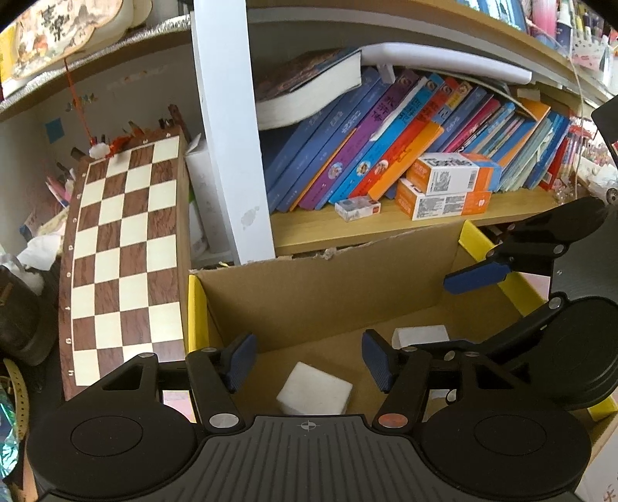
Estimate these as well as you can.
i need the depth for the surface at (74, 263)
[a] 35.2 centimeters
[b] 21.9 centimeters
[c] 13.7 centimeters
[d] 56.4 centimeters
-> b
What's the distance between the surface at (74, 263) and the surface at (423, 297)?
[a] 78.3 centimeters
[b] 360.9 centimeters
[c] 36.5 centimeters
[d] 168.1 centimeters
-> c
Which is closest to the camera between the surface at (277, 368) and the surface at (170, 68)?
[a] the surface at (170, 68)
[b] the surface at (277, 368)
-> b
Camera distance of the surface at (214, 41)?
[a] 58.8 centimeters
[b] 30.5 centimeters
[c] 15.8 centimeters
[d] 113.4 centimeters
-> c
